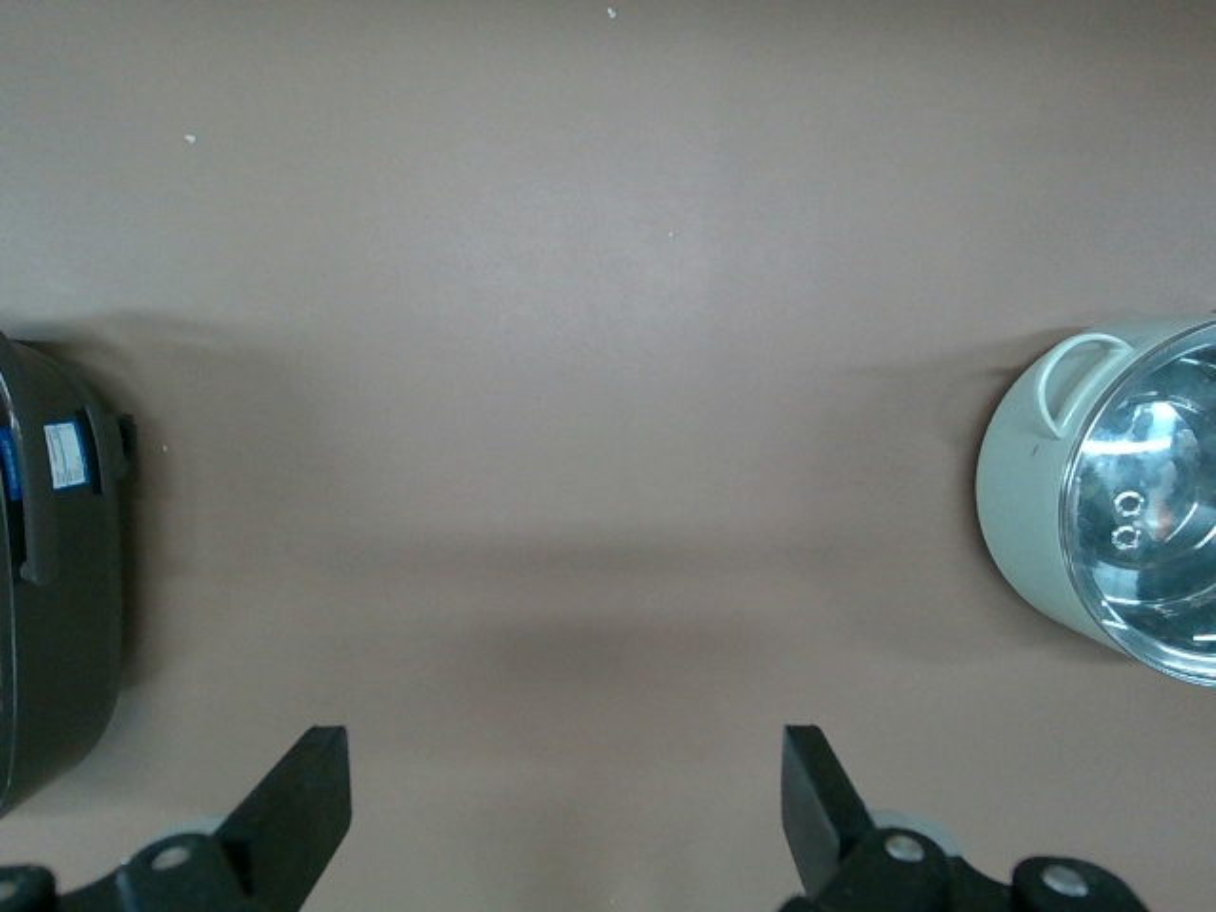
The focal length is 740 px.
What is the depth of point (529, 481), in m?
0.596
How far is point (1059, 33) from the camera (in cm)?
55.7
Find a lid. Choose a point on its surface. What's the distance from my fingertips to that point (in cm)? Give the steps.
Where the fingertips would meet: pixel (567, 742), depth ≈ 16.4 cm
Lid: pixel (1137, 504), depth ≈ 55.7 cm
Forward = object depth − fingertip depth = 55.7 − 16.4 = 39.3 cm
Right of the fingertips ≈ 41.0 cm
Down from the fingertips ≈ -3.2 cm
Straight-line distance = √(forward² + right² + down²) = √(39.3² + 41.0² + (-3.2)²) = 56.9 cm
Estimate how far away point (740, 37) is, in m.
0.560
